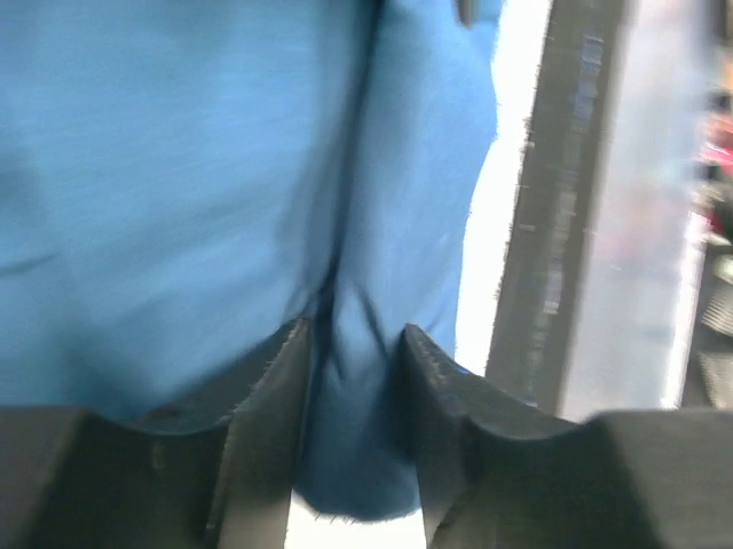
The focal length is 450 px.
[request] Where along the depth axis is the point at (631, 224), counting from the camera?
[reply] Approx. 16.5 inches
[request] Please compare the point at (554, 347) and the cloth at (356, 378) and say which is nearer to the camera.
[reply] The cloth at (356, 378)
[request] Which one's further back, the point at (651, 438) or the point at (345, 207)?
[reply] The point at (345, 207)
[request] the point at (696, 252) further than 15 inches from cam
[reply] Yes
